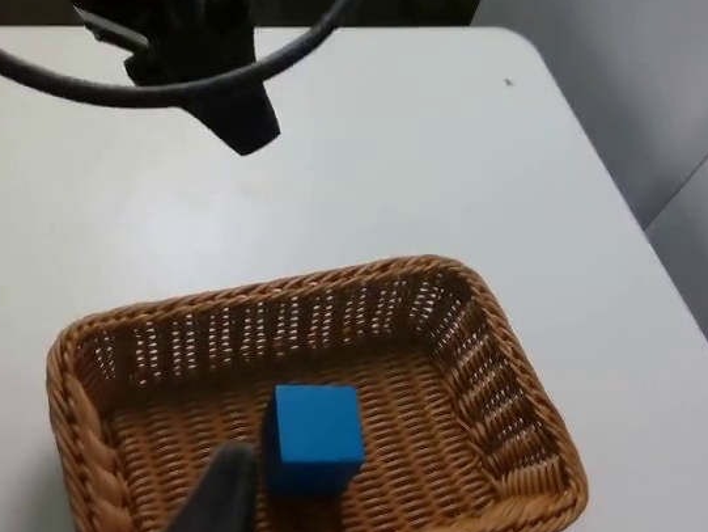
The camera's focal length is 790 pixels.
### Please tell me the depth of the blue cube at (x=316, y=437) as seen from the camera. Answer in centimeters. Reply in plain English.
Along the camera's viewing axis, the blue cube at (x=316, y=437) is 46.9 centimeters out.

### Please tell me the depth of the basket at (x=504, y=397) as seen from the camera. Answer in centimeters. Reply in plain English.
Along the camera's viewing axis, the basket at (x=504, y=397) is 53.9 centimeters out.

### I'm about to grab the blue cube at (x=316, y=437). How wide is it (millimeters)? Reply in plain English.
The estimated width of the blue cube at (x=316, y=437) is 64 millimeters.

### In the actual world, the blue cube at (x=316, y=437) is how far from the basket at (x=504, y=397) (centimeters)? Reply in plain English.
The vector from the blue cube at (x=316, y=437) to the basket at (x=504, y=397) has a length of 14.8 centimeters.

